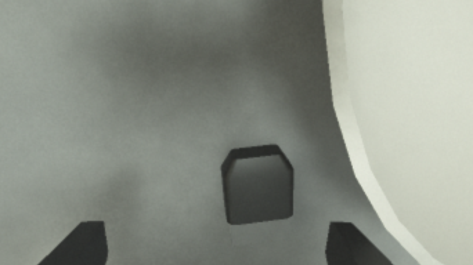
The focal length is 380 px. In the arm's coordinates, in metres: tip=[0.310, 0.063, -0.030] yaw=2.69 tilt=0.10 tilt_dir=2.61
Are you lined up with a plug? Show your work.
Plug: pixel (257, 193)
Spot straight below the gripper: (203, 143)
Error right in the image ≈ 0.018 m
Error up in the image ≈ -0.014 m
Image right, in the arm's axes = (cos(yaw), sin(yaw)) = (cos(2.69), sin(2.69)) = (-0.900, 0.436)
Image up, in the arm's axes = (-sin(yaw), cos(yaw)) = (-0.436, -0.900)
Move = error right · image right + error up · image up = 0.018 · (-0.900, 0.436) + (-0.014) · (-0.436, -0.900) = (-0.010, 0.020) m
Target = tip + move = (0.310, 0.063) + (-0.010, 0.020) = (0.300, 0.083) m
Distance to move = √((-0.010)² + 0.020²) = 0.022 m
Lined up (within 0.02 m)? 0.022 ≥ 0.02, so no
